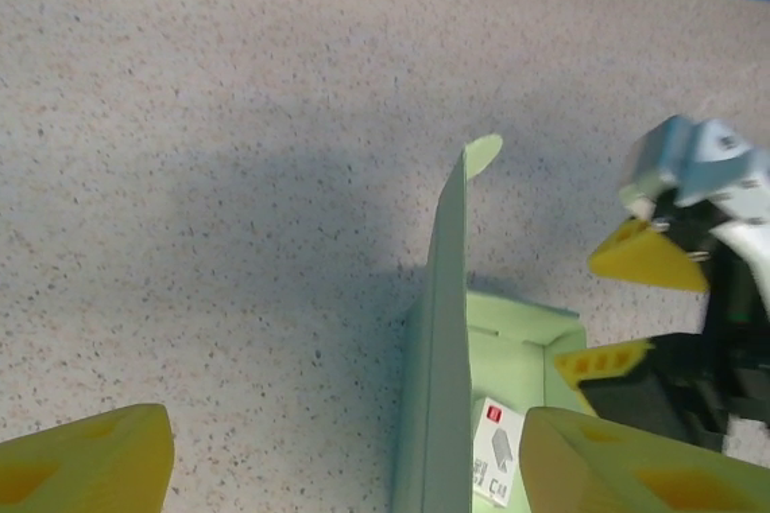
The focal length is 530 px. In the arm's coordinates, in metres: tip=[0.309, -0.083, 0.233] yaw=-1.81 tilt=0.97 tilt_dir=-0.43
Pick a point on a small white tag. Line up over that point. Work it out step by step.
Small white tag: pixel (498, 428)
Going straight down, the gripper lands at: (239, 483)
Error right in the image: about 0.152 m
Error up in the image: about 0.033 m
Image right, in the arm's axes = (cos(yaw), sin(yaw)) = (cos(-1.81), sin(-1.81)) = (-0.237, -0.972)
Image up, in the arm's axes = (-sin(yaw), cos(yaw)) = (0.972, -0.237)
Move = error right * image right + error up * image up = 0.152 * (-0.237, -0.972) + 0.033 * (0.972, -0.237) = (-0.004, -0.156) m
New position = tip + move = (0.309, -0.083) + (-0.004, -0.156) = (0.305, -0.239) m
Distance to move = sqrt((-0.004)^2 + (-0.156)^2) = 0.156 m
Lined up to begin with (within 0.02 m)? 0.156 >= 0.02, so no
